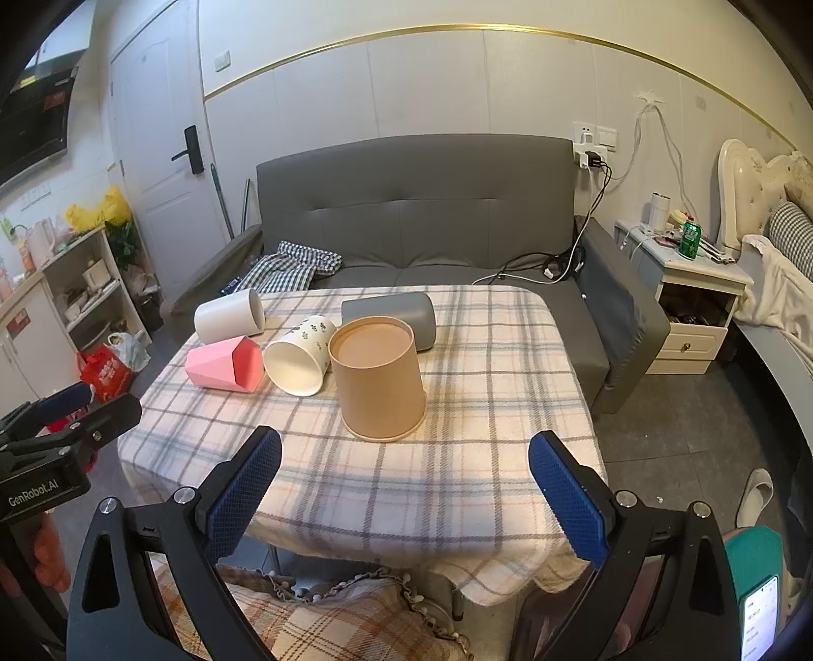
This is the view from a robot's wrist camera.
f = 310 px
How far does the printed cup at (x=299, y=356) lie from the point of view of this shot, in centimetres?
31.6cm
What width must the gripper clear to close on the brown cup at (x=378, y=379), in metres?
0.073m
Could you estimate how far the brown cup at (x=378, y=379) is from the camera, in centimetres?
24.4cm
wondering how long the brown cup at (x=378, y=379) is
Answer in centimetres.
11.7cm
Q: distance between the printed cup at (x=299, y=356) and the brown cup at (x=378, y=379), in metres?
0.116m
